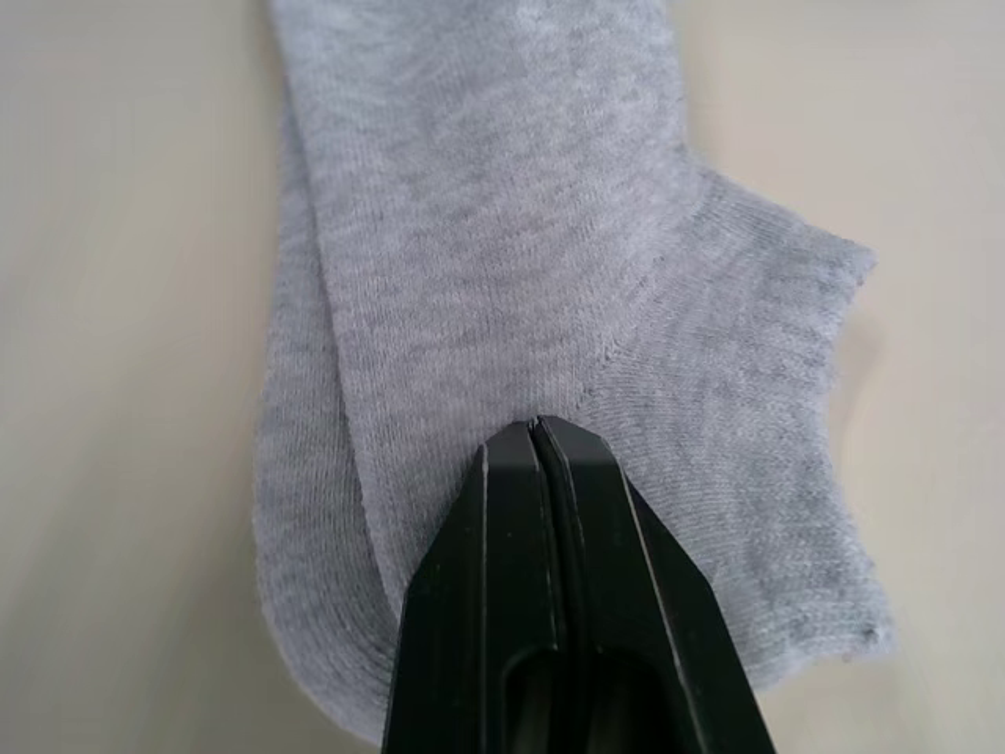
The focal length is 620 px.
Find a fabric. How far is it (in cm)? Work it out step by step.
Location: (511, 247)
Edge pixels: (268, 372), (831, 345)
Size in pixels = √((831 - 268)² + (372 - 345)²) = 564 px
Actual size ≈ 9.1 cm
Distance from the camera = focal length × actual size / size in pixels = 620 × 9.1 / 564 = 10.0 cm
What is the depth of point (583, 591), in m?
0.060
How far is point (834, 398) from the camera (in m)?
0.097
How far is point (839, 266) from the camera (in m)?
0.105
